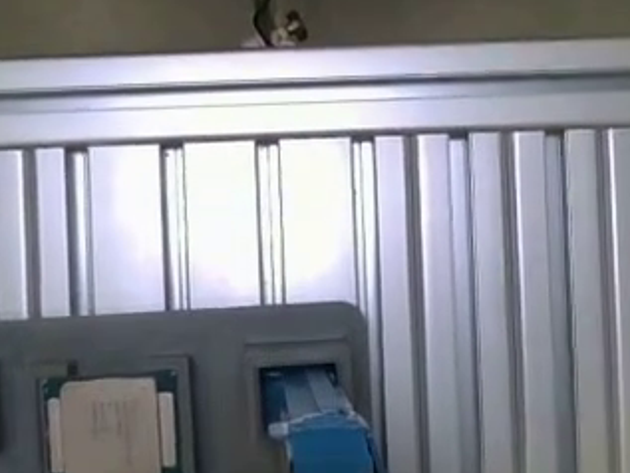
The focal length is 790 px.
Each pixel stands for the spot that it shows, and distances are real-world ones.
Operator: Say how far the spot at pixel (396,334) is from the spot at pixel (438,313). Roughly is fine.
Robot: 2 centimeters
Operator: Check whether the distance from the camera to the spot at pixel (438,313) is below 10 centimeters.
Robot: no
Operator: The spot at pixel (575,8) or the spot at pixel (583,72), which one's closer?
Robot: the spot at pixel (583,72)
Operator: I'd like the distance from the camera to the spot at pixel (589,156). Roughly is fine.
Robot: 33 centimeters
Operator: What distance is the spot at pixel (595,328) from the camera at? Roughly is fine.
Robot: 33 centimeters
